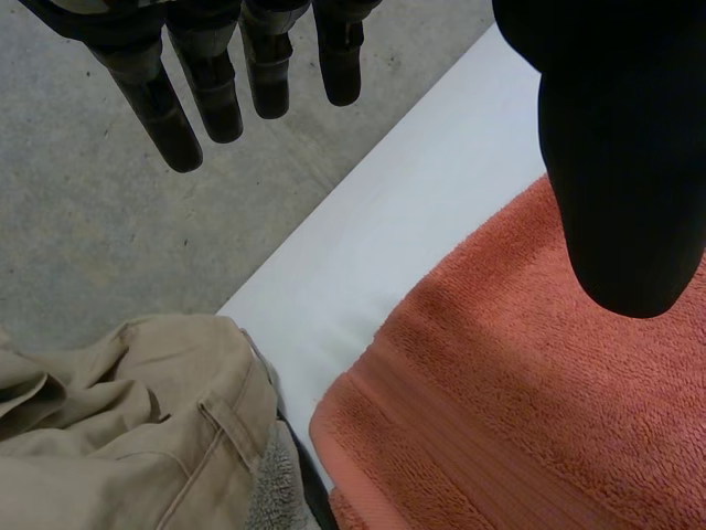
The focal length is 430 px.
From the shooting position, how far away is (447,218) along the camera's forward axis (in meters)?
0.378

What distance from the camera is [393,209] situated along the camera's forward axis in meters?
0.466

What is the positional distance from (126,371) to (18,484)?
18.8 centimetres

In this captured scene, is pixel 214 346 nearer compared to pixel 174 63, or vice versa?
pixel 214 346

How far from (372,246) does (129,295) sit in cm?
35.1

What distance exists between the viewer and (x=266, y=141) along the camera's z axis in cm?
61.7

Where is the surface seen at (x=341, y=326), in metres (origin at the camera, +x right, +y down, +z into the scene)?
(-0.011, 0.049, 0.367)

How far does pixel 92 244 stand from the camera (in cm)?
54.4

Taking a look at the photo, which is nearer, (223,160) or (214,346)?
(214,346)

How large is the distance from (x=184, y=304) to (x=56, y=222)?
184mm

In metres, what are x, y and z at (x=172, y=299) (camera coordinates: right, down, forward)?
(-0.252, 0.043, 0.599)

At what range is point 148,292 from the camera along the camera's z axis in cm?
58.3

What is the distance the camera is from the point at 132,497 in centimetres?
17.3

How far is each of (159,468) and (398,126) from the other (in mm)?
601

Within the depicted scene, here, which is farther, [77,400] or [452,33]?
[452,33]

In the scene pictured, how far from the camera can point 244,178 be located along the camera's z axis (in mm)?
612

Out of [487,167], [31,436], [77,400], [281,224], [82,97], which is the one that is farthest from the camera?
[281,224]

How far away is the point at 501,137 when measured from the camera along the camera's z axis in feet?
1.364

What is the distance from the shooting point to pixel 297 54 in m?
0.614

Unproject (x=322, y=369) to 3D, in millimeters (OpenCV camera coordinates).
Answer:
(-25, 79, 341)

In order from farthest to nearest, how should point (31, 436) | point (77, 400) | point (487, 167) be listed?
point (487, 167) > point (77, 400) > point (31, 436)

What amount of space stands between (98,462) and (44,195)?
459 mm

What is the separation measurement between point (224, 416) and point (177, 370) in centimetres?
13.8
